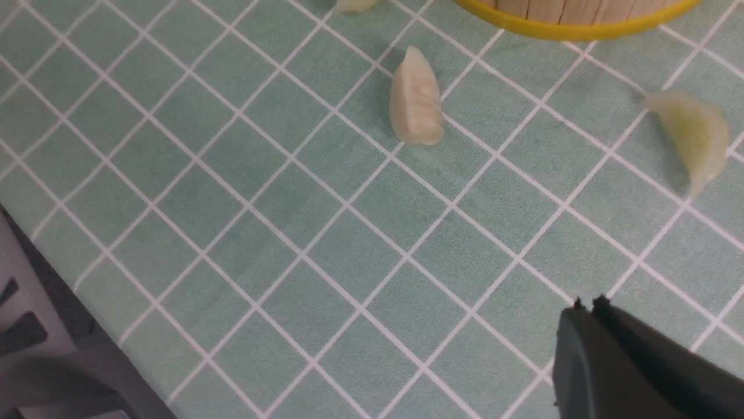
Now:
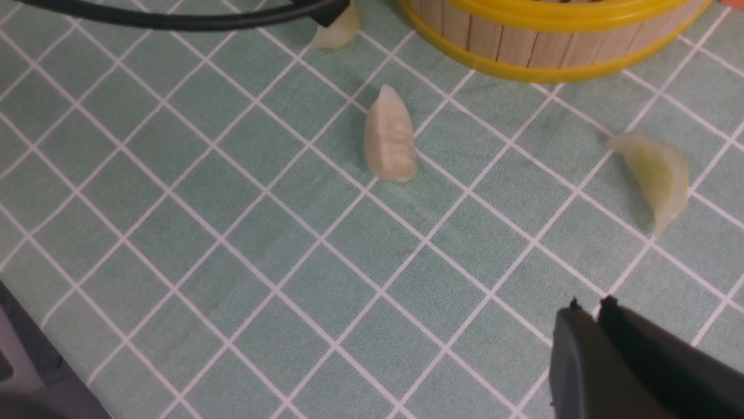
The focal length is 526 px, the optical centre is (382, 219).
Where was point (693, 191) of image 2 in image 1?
[732, 150]
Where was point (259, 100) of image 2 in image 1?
[284, 67]
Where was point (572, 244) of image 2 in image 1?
[603, 207]
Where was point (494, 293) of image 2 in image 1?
[521, 257]
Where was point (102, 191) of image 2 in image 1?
[131, 160]
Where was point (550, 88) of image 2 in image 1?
[582, 46]
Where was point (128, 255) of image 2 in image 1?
[157, 222]
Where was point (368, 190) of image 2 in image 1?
[394, 155]
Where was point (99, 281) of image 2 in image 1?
[129, 247]
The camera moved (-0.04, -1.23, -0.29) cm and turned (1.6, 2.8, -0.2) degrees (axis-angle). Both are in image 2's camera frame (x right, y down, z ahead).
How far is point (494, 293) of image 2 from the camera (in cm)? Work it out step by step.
Same point in image 1: (521, 257)
Lens distortion: small
Corrected for the turn = (521, 257) rotated by (-1.6, -2.8, 0.2) degrees = (494, 272)
Parallax in y = 272 - 293 = -21 px
Pixels from centre = 272 - 219 = 53 px
Depth = (focal length · move down - pixels from centre · move ahead) / parallax = (526 · (-1.23) - 53 · (-0.29)) / (-21) = (-646.98 - (-15.37)) / (-21) = -631.61 / (-21) = 30.1 cm
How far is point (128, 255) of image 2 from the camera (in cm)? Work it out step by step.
Same point in image 1: (157, 222)
Lens distortion: small
Corrected for the turn = (157, 222) rotated by (-1.6, -2.8, 0.2) degrees = (126, 236)
Parallax in y = 236 - 255 = -19 px
Pixels from centre = 236 - 219 = 17 px
Depth = (focal length · move down - pixels from centre · move ahead) / parallax = (526 · (-1.23) - 17 · (-0.29)) / (-19) = (-646.98 - (-4.93)) / (-19) = -642.05 / (-19) = 33.8 cm
